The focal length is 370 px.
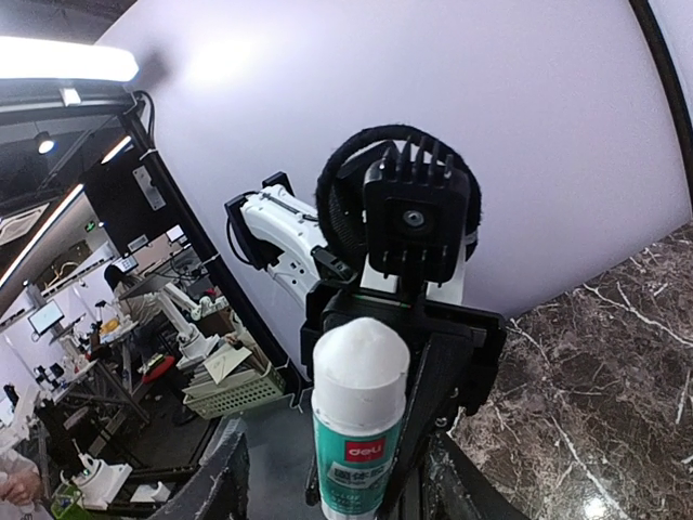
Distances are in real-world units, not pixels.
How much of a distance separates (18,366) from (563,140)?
152.41 inches

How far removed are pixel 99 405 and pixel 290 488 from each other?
3153mm

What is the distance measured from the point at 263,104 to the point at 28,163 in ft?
13.481

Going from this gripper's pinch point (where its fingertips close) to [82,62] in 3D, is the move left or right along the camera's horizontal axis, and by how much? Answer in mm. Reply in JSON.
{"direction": "left", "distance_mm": 393}

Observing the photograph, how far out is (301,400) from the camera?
0.775 meters

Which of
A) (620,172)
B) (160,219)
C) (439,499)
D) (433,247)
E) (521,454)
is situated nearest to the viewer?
(439,499)

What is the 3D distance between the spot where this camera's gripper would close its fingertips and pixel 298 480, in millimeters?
560

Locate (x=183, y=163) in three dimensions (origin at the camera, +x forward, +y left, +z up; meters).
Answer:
(0.670, 0.300, 0.192)

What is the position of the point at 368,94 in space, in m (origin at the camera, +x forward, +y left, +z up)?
(0.590, -0.055, 0.283)

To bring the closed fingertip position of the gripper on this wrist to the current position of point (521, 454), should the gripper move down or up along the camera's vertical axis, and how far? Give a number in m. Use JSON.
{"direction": "down", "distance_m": 0.195}

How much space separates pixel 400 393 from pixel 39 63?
1.889ft

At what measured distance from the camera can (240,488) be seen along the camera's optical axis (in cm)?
8.4

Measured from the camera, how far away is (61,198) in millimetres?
3756

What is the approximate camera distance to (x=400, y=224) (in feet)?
0.431

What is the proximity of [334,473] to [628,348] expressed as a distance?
1.776 ft

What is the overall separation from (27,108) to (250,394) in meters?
0.736

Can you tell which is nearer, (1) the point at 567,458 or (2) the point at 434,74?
(1) the point at 567,458

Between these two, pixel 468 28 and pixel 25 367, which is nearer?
pixel 468 28

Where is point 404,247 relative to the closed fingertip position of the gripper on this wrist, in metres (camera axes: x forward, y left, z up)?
(0.045, -0.025, 0.057)

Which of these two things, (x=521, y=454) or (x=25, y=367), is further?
(x=25, y=367)

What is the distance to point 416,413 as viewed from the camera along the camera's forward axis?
0.132 m

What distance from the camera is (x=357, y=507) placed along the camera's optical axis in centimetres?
10.1

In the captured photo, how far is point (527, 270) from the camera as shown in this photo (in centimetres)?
66.0

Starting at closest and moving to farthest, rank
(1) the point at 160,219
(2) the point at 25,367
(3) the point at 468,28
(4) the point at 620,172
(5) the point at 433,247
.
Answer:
(5) the point at 433,247, (3) the point at 468,28, (4) the point at 620,172, (1) the point at 160,219, (2) the point at 25,367

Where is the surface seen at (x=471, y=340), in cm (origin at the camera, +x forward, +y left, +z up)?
(15.5, -6.0, -3.5)

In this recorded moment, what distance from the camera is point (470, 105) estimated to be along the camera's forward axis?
57.4 cm

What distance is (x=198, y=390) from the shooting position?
83.0 cm
